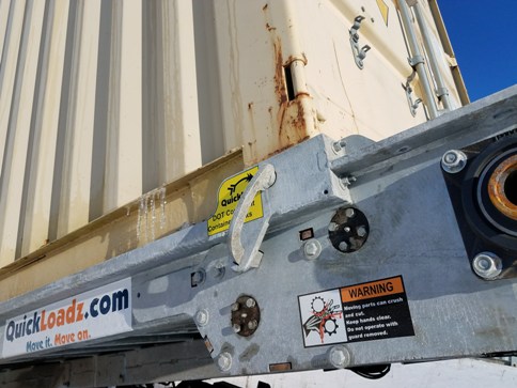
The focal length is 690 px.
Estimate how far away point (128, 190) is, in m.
1.471
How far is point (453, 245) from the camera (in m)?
0.910
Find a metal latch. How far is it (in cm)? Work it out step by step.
Position in the image: (251, 230)
Edges: (238, 272), (264, 165)
Size in pixels = sqrt((264 - 238)^2 + (272 - 165)^2) = 110 px
Actual size ≈ 16.4 cm
Distance = focal length * actual size / size in pixels = 690 * 16.4 / 110 = 102.9 cm
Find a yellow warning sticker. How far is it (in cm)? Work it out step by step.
Position in the image: (232, 201)
Edges: (210, 235), (257, 166)
Size in pixels = sqrt((257 - 210)^2 + (235 - 166)^2) = 83 px
Actual size ≈ 13.5 cm
Distance = focal length * actual size / size in pixels = 690 * 13.5 / 83 = 112.2 cm
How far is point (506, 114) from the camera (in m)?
0.894
